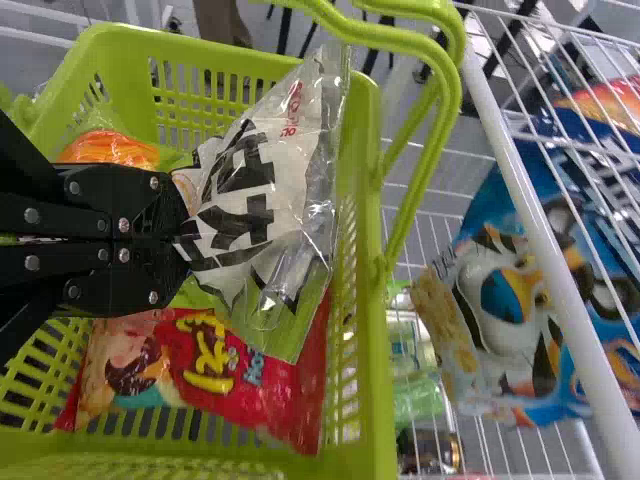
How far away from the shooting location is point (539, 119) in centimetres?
36.3

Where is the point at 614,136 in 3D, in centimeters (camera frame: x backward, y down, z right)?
(-32.2, -8.4, 23.9)

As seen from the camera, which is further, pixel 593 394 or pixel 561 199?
pixel 561 199

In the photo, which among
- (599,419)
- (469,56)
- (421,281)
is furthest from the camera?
(421,281)

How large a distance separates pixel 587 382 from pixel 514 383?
21.7 centimetres

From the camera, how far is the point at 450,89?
159 millimetres

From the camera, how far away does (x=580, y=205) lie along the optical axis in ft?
1.063

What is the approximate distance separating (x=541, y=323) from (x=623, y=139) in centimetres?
16.5

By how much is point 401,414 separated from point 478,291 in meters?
0.330

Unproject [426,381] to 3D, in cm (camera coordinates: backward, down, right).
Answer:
(-65.2, 23.9, 16.9)

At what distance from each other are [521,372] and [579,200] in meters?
0.154

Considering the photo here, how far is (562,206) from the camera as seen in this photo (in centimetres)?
33.5

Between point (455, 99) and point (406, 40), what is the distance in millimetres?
32

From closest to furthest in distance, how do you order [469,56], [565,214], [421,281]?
[469,56] → [565,214] → [421,281]

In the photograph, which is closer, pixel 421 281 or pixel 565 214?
pixel 565 214

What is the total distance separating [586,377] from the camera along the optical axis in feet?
0.494

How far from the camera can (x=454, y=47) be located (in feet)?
0.566

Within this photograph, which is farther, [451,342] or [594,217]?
[451,342]

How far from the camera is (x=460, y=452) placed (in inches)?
23.36

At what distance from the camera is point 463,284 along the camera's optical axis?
394 mm

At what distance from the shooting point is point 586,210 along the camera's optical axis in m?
0.320

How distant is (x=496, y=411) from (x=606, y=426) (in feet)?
0.934

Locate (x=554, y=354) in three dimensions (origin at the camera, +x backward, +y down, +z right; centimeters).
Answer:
(-31.7, 9.5, 18.7)
